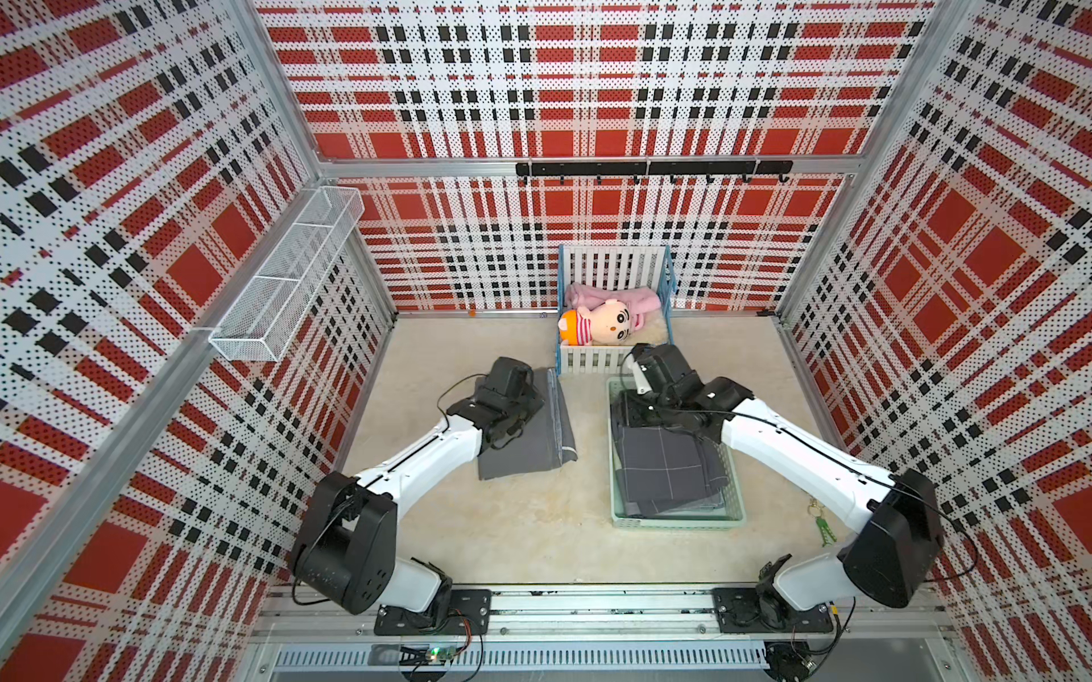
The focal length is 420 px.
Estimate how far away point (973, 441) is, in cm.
69.3
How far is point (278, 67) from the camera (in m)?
0.772
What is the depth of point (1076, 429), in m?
0.553
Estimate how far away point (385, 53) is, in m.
0.763
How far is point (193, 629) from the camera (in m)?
0.619
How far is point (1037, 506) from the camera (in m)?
0.600
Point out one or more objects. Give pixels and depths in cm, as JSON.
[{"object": "white wire mesh shelf", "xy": [260, 323], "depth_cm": 69.9}, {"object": "black hook rail", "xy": [635, 169], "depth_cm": 89.3}, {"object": "pink blanket", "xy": [577, 296], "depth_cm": 107.9}, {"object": "plush doll", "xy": [611, 321], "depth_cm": 102.6}]
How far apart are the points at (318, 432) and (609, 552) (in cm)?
68.5
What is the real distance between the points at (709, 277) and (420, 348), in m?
0.854
